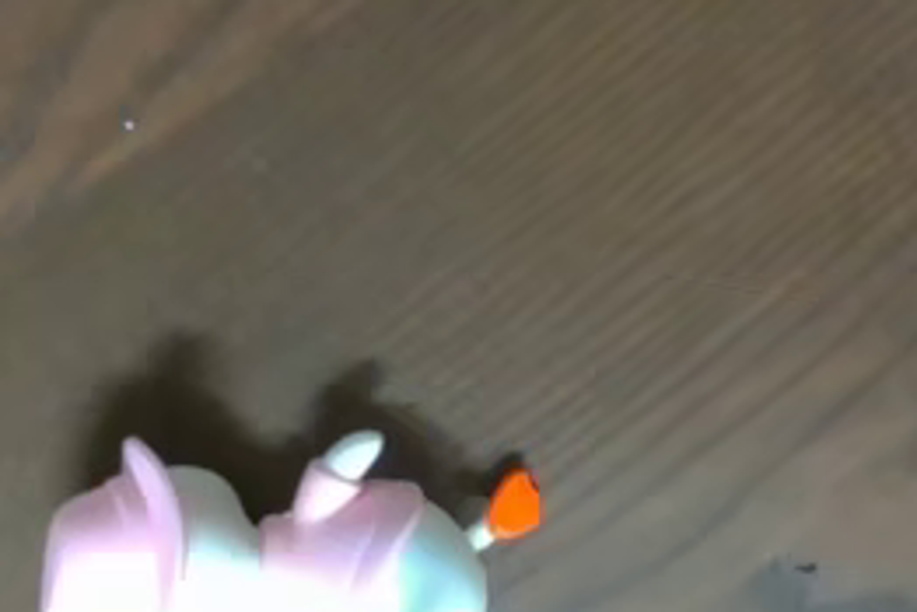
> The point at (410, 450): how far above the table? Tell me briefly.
It's 0.000 m up.
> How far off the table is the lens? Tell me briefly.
The camera is at 0.299 m.
